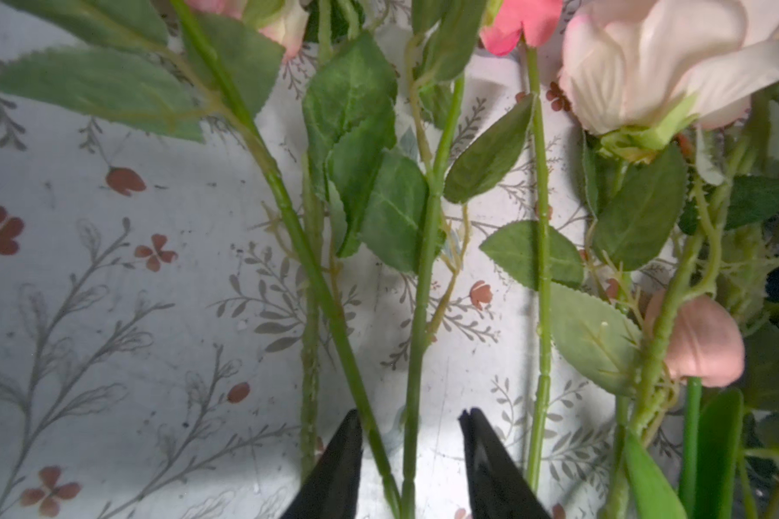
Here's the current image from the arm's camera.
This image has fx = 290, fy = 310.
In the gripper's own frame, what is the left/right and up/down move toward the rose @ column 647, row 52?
Right by 9.1 cm, then up by 10.4 cm.
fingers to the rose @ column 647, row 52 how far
Approximately 15.6 cm.
